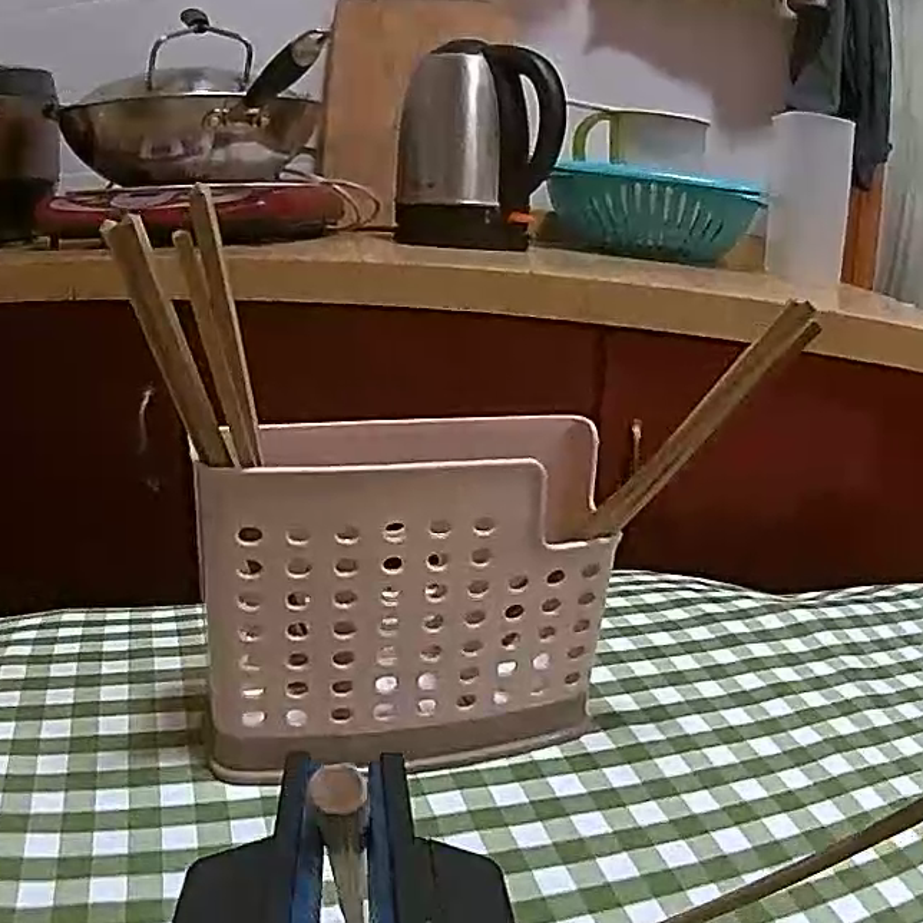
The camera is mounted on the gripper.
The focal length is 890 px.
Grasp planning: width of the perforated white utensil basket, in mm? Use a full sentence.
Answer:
The physical width of the perforated white utensil basket comes out to 177 millimeters.
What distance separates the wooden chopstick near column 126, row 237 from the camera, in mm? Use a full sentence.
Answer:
The depth of the wooden chopstick near column 126, row 237 is 263 millimeters.
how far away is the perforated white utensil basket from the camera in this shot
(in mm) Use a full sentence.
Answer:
The range from the camera to the perforated white utensil basket is 354 millimeters.
